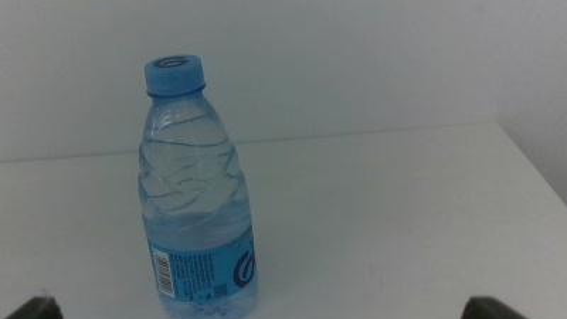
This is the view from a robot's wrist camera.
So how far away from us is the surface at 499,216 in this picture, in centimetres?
It's 49.2 centimetres away.
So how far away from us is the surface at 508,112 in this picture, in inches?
25.8 inches, roughly.
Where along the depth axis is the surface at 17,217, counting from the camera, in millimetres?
The camera is 536 millimetres from the surface at 17,217.
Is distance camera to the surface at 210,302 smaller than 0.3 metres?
No.
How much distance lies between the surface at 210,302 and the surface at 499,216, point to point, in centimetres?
About 23.9 centimetres.
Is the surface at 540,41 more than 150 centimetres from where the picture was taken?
No.
